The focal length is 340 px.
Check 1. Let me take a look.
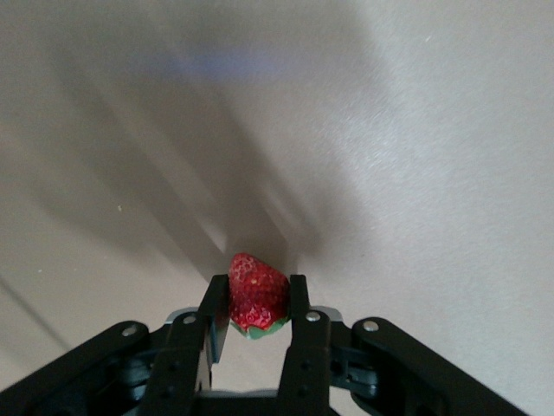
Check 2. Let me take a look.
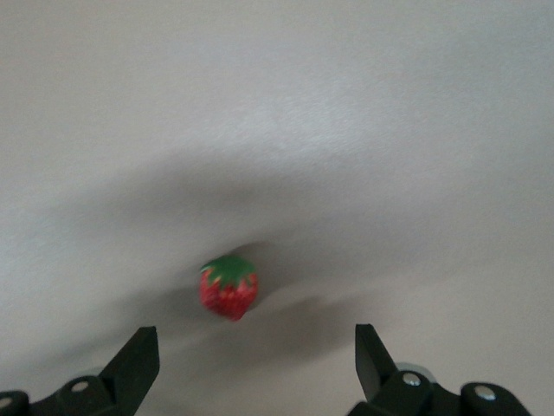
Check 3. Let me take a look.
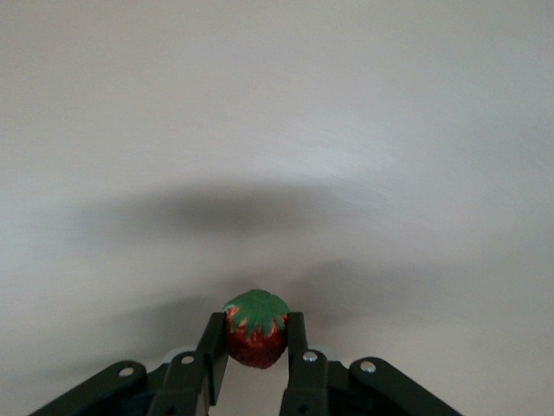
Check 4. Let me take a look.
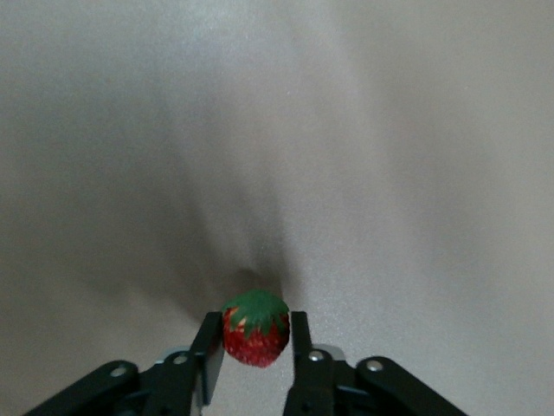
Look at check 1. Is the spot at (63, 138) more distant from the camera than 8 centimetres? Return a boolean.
true
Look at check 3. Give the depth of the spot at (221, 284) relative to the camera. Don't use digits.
nineteen centimetres
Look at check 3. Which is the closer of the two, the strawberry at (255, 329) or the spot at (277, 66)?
the strawberry at (255, 329)
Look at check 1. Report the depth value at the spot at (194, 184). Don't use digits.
fifteen centimetres
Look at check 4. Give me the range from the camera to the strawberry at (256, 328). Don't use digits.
fourteen centimetres
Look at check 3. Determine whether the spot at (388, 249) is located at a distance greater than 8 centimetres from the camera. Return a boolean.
true
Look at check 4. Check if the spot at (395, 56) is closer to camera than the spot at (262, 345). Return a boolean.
false
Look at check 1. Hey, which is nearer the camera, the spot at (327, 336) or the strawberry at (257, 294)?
the spot at (327, 336)
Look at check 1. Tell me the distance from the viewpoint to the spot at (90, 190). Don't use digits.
fifteen centimetres
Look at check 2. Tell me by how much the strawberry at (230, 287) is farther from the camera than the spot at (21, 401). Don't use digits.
eight centimetres
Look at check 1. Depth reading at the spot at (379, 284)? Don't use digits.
sixteen centimetres
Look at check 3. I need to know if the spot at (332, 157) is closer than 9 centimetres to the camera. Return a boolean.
false
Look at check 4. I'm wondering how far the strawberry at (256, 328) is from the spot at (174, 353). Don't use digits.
three centimetres
